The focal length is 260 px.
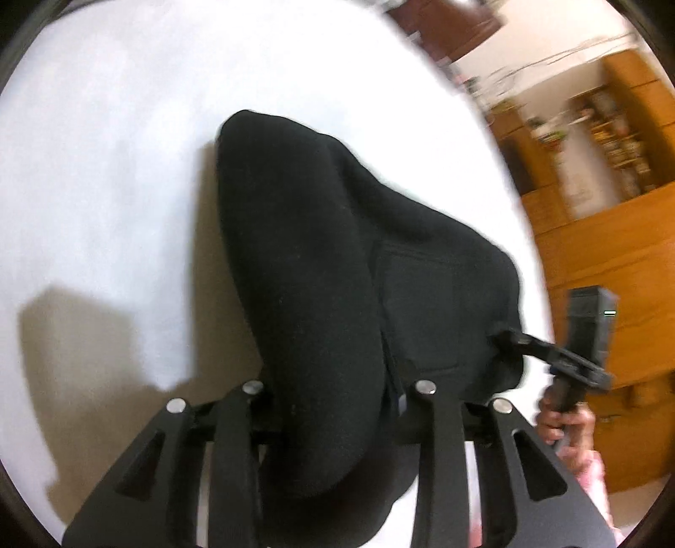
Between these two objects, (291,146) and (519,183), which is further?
(519,183)

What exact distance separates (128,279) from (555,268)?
2.052 m

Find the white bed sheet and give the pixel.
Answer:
(106, 169)

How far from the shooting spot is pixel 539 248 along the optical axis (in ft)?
4.798

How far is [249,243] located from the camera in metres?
0.087

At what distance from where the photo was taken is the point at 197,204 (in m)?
0.108

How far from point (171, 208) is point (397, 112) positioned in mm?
317

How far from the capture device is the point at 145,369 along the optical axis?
2.97 inches

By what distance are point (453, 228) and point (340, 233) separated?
5.08 inches

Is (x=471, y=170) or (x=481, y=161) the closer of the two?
(x=471, y=170)

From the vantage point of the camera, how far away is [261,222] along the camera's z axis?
0.089 m

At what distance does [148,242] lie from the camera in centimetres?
8.8

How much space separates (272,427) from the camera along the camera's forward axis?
0.067 meters

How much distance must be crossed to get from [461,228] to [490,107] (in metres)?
2.391

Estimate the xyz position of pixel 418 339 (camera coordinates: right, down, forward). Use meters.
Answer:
(0.052, 0.039, 0.158)

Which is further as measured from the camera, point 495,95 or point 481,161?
point 495,95

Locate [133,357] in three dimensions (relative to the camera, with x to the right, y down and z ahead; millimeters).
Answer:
(-78, 30, 73)

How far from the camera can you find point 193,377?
0.289ft
